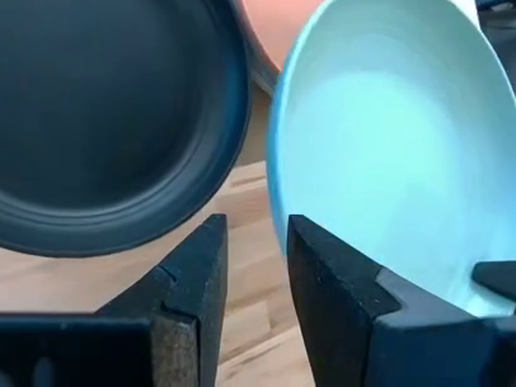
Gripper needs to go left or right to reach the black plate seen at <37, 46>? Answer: Left
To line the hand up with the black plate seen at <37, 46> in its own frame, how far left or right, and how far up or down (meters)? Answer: 0.104m to the left, 0.040m up
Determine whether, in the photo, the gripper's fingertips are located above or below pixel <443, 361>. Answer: Above
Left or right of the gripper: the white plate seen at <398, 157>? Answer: Right
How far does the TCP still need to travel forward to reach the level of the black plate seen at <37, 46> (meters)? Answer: Roughly 0.115m
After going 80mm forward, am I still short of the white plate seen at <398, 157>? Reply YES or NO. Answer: YES
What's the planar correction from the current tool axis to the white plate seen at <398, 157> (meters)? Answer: 0.087m to the right, 0.021m down
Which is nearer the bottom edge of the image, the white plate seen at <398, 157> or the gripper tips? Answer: The gripper tips
